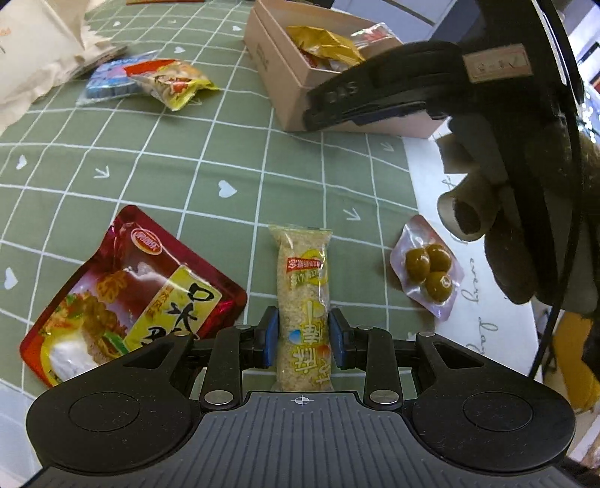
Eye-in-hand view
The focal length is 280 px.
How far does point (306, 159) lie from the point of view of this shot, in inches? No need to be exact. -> It's about 9 inches away.
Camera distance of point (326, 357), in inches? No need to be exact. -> Roughly 5 inches from the viewpoint.
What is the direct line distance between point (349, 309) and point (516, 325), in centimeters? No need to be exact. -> approx 21 centimeters
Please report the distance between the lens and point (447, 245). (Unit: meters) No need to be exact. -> About 0.24 meters.
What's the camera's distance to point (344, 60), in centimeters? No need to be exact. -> The depth is 26 centimeters.
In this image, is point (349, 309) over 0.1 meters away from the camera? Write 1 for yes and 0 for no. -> 1
